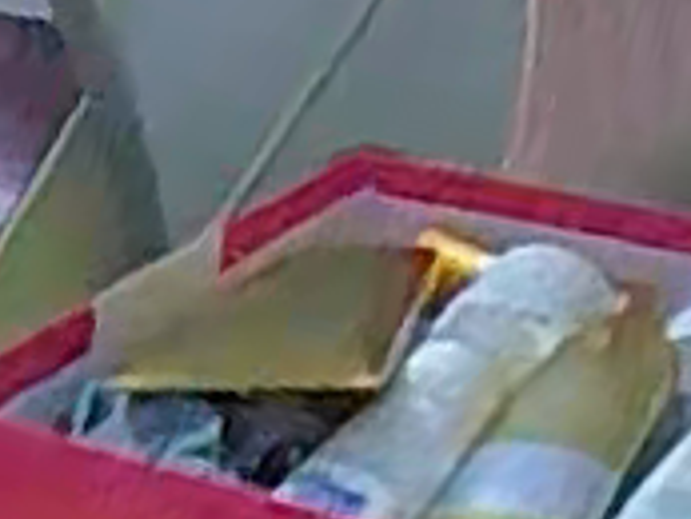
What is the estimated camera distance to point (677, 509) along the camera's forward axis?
558 millimetres

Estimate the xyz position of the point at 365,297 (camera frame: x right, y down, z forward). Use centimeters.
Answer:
(0.6, 1.2, 71.1)

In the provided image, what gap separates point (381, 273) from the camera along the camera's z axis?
711 mm

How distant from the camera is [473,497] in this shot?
22.51 inches

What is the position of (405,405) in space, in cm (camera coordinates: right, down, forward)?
(1.5, 3.8, 58.6)

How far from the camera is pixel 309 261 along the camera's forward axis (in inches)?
28.12

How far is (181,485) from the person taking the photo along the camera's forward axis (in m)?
0.552

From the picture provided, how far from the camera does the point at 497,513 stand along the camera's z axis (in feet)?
1.851

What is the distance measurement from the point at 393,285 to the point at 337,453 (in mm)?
147

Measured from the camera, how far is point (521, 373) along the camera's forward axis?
615 mm

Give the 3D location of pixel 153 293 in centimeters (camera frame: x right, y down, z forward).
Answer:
(-6.1, 1.1, 72.0)

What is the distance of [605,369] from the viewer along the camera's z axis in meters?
0.626

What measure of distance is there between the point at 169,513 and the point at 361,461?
52mm

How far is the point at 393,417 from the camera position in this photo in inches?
22.89

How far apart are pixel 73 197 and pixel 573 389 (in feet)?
1.112
